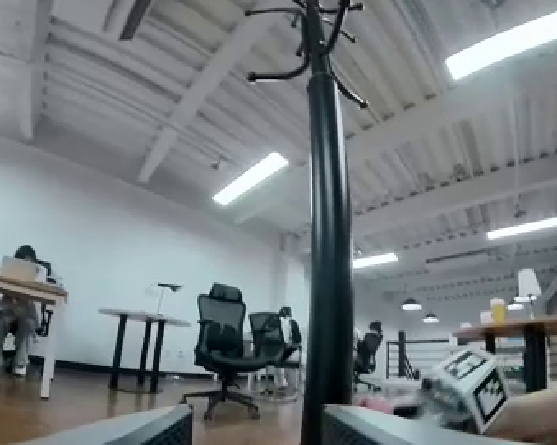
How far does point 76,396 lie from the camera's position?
1.140 meters

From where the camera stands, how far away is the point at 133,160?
3.350m

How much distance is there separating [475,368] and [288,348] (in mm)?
2551

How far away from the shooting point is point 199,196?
400.0 centimetres

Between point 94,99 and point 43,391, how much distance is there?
9.797ft

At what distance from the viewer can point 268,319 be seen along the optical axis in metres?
2.612

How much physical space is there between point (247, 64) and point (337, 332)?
2.604m

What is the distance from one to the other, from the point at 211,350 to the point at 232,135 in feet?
8.074

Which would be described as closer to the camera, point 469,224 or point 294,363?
point 294,363

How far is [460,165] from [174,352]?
467.3 cm

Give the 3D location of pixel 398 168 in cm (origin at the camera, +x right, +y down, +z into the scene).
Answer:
(161.5, -78.2, 332.8)

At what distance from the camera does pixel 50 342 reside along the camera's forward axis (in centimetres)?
109.7

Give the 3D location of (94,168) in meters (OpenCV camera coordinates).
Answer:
(-2.435, -0.862, 2.924)

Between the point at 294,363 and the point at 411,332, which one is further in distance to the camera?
the point at 411,332

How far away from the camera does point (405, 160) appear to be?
3.172 m

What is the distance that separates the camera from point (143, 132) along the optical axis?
2.927m

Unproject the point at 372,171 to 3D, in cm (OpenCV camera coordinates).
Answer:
(128.6, -73.3, 345.5)

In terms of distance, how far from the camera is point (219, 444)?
90.8cm

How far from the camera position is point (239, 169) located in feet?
11.801

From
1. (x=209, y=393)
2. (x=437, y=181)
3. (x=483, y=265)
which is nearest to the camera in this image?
(x=209, y=393)

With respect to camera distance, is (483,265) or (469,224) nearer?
(469,224)

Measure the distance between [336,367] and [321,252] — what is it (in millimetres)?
120

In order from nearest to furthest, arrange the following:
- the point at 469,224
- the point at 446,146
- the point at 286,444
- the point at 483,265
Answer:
1. the point at 286,444
2. the point at 446,146
3. the point at 469,224
4. the point at 483,265
